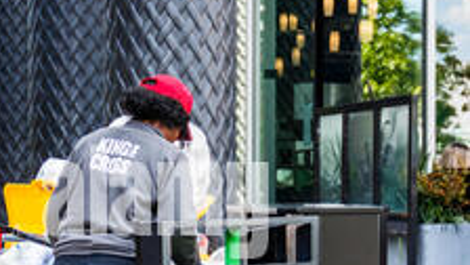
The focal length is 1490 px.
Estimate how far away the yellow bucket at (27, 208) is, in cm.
712.5
